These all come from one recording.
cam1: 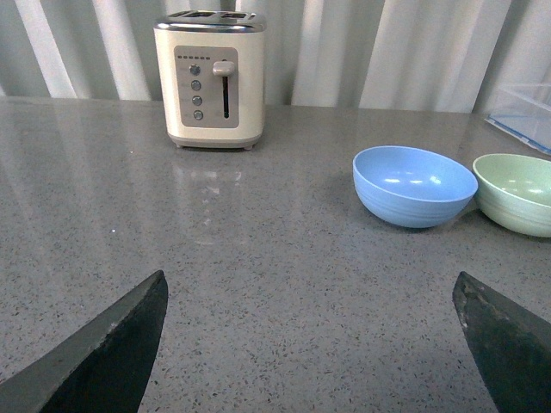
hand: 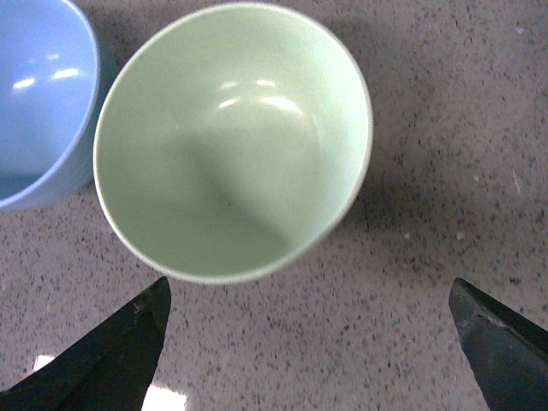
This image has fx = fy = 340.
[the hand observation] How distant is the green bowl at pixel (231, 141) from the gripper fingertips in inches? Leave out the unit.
5.3
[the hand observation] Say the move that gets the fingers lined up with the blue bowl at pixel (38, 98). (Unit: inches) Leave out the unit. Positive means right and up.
(-7.0, +0.7)
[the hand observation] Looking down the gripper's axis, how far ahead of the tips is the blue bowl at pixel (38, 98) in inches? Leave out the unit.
6.9
